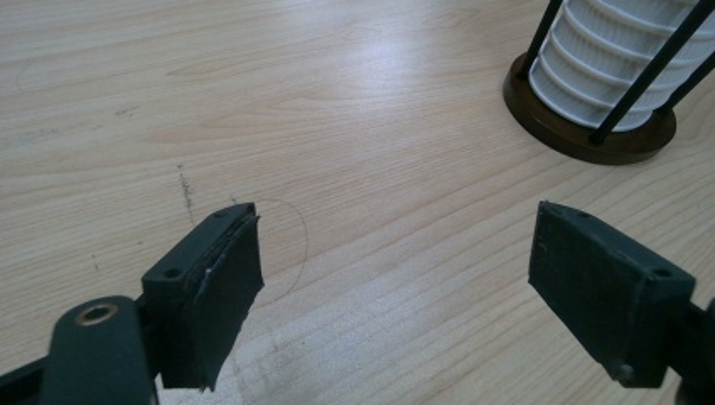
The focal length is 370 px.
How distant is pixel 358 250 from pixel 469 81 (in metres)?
0.154

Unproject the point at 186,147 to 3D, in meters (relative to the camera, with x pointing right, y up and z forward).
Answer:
(-0.091, 0.029, 0.194)

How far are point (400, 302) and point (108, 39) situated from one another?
25.5cm

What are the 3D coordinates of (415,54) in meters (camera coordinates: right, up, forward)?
(0.043, 0.106, 0.263)

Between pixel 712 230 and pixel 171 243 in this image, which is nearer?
pixel 171 243

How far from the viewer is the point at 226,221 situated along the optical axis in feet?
0.283

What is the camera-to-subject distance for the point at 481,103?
0.781 feet

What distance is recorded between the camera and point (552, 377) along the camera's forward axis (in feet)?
0.471

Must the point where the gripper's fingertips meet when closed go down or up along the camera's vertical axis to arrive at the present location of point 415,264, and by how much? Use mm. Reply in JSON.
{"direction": "down", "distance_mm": 22}

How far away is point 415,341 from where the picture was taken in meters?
0.147

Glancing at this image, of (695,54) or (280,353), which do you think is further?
(695,54)

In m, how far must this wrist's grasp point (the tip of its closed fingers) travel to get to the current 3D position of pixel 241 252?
0.046

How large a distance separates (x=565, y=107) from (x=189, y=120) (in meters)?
0.220

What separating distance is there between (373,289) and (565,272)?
0.087 m

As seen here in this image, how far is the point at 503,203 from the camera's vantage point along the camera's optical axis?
0.630 ft

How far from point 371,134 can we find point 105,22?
0.210 m

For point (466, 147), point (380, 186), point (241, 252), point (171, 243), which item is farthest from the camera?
point (466, 147)

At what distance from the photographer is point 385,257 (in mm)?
168

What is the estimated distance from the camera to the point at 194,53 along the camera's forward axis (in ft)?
0.794

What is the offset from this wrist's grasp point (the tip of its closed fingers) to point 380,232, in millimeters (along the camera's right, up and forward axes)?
(1, -8, 63)

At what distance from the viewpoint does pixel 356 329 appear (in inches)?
5.82

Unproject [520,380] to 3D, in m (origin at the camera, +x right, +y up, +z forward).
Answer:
(0.064, -0.070, 0.142)

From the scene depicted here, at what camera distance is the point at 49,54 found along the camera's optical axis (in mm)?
229

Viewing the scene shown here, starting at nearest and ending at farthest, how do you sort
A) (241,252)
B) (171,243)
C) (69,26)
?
(241,252) → (171,243) → (69,26)

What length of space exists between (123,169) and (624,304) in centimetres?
20.6

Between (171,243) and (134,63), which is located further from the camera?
(134,63)

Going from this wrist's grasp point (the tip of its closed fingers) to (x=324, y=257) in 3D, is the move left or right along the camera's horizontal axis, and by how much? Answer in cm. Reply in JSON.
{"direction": "left", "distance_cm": 2.5}
